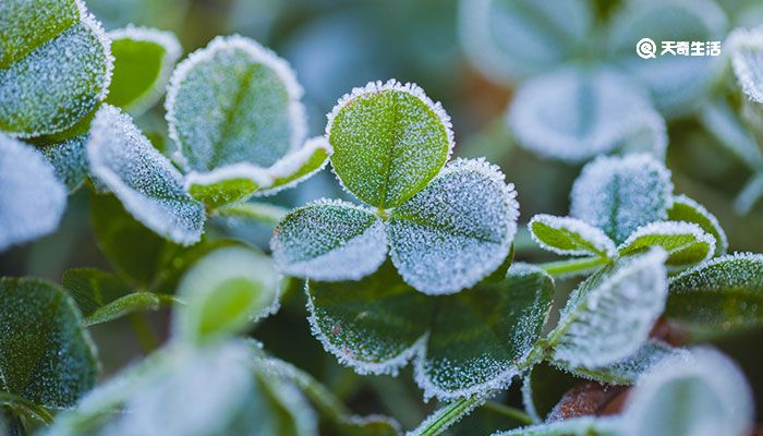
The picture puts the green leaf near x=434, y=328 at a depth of 12.5 centimeters.
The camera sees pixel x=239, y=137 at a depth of 12.9 centimeters.
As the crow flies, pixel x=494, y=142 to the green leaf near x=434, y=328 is 5.6 centimeters.
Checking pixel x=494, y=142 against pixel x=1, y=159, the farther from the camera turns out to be pixel x=494, y=142.
